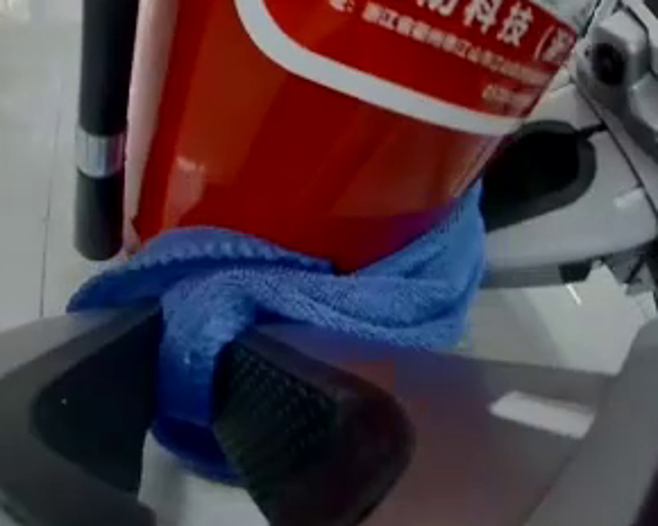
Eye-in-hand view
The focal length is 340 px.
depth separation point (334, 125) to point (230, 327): 3 cm
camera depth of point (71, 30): 20 cm
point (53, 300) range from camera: 11 cm
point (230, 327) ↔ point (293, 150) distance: 5 cm
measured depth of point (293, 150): 7 cm
